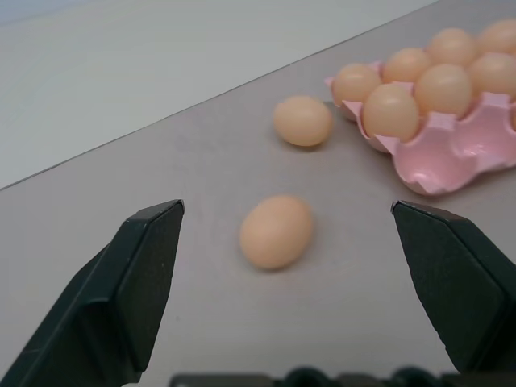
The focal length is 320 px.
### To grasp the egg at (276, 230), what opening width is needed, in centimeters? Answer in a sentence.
For the egg at (276, 230), the width is 4.7 centimeters.

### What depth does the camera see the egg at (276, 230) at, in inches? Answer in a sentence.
The camera is separated from the egg at (276, 230) by 6.9 inches.

